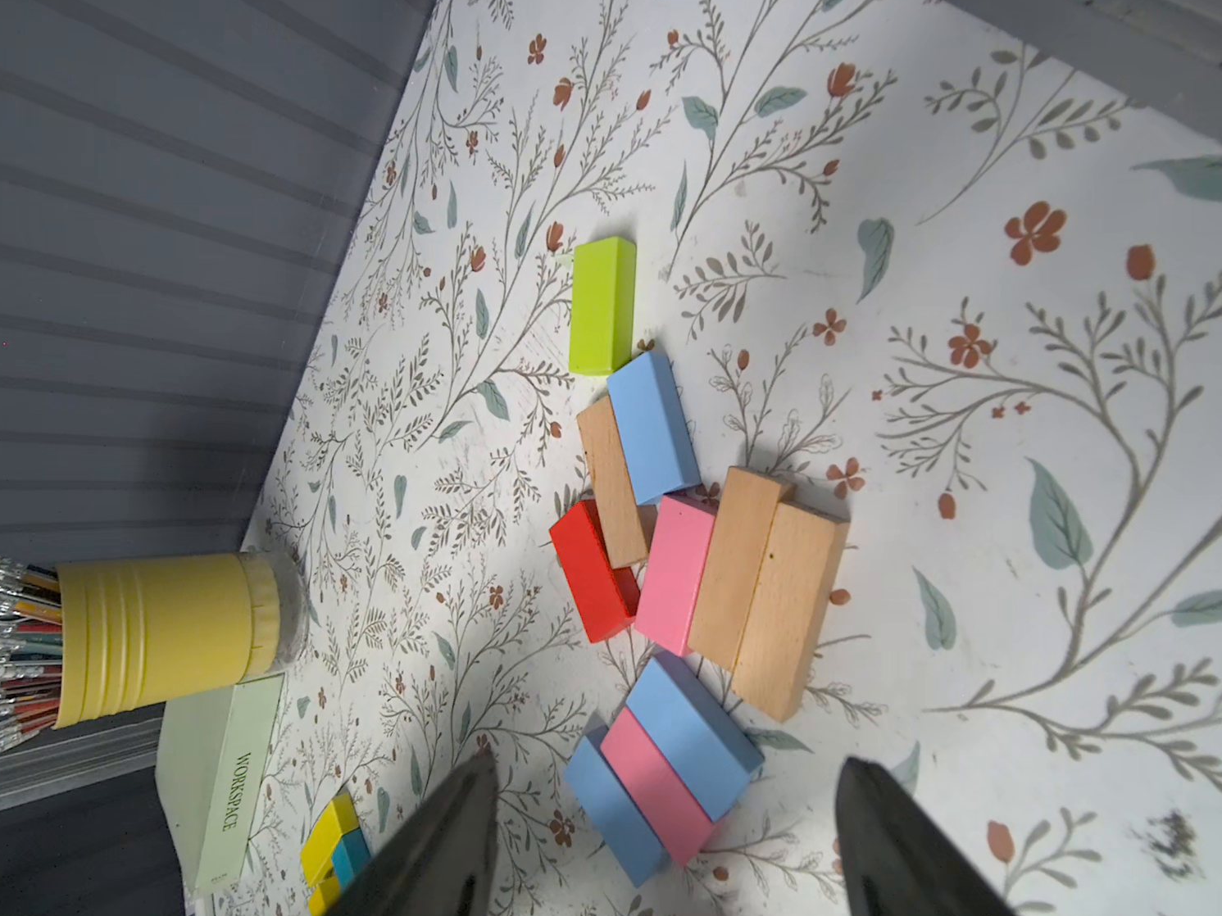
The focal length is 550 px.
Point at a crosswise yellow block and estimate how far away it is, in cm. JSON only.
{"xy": [601, 260], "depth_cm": 26.7}
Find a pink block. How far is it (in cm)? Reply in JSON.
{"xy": [678, 820], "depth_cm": 23.8}
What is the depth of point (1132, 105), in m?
0.16
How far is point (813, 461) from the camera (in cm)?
21.6
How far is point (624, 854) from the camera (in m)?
0.26
